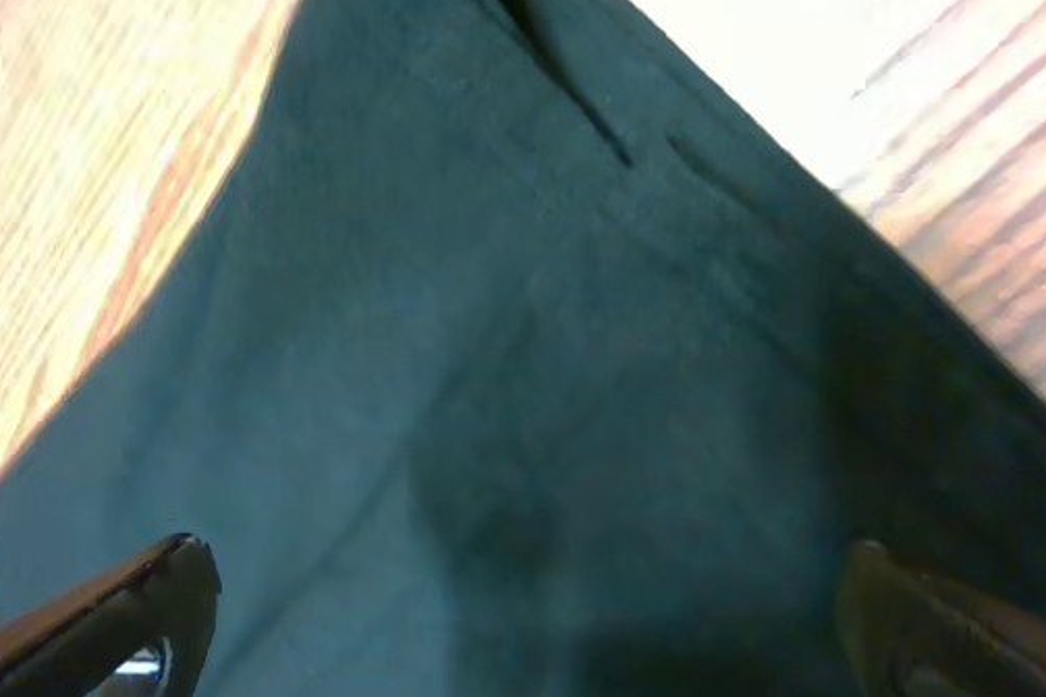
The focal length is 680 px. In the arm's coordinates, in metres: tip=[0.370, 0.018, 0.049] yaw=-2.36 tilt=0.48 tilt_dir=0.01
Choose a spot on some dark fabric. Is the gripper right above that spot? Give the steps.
Dark fabric: at (530, 382)
Where the gripper would land: (620, 460)
Gap right in the picture: about -0.021 m
Gap up in the picture: about 0.015 m
Picture right, in the arm's axes = (cos(yaw), sin(yaw)) = (cos(-2.36), sin(-2.36)) = (-0.710, -0.704)
Picture up, in the arm's axes = (-sin(yaw), cos(yaw)) = (0.704, -0.710)
Move = gap right * picture right + gap up * picture up = -0.021 * (-0.710, -0.704) + 0.015 * (0.704, -0.710) = (0.025, 0.004) m
Goal = tip + move = (0.370, 0.018) + (0.025, 0.004) = (0.395, 0.022) m
Distance to move = sqrt(0.025^2 + 0.004^2) = 0.025 m
Lined up (within 0.02 m)? 0.025 >= 0.02, so no
